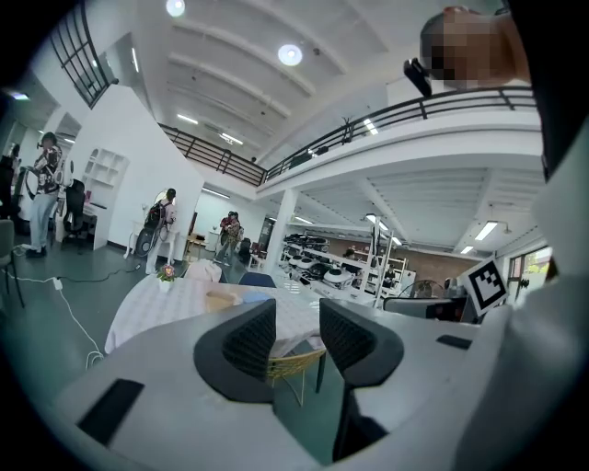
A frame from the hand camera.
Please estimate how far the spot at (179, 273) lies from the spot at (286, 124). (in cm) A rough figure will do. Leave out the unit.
641
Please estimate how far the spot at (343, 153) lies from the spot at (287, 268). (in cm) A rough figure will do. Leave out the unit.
214
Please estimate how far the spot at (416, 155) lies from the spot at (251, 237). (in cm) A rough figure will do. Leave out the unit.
606
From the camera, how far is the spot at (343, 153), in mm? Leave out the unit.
1899
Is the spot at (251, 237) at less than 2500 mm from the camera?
No.
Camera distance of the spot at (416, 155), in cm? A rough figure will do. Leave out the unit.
115
